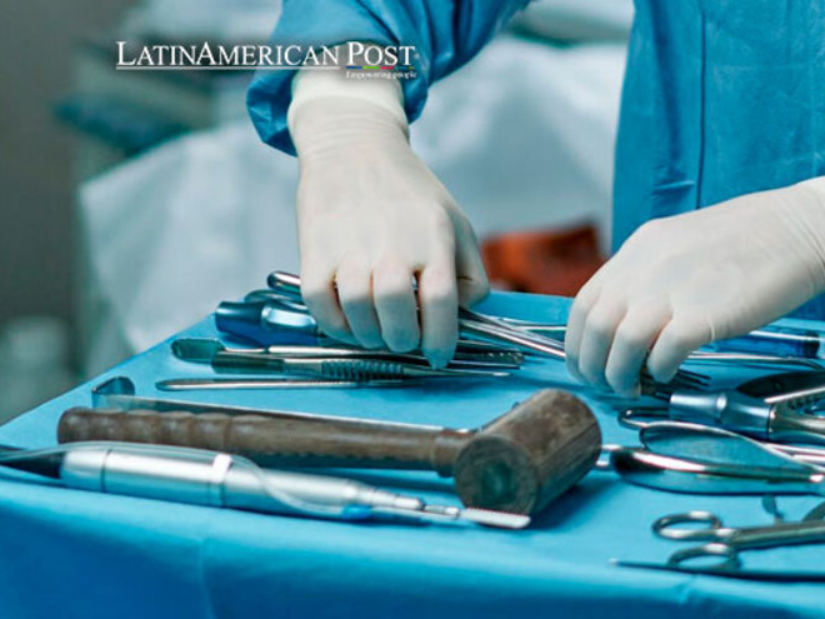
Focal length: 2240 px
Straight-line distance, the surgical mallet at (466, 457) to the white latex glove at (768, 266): 23.9 cm.
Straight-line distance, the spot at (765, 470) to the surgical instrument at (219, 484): 25.4 cm.
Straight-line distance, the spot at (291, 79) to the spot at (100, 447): 44.4 cm.
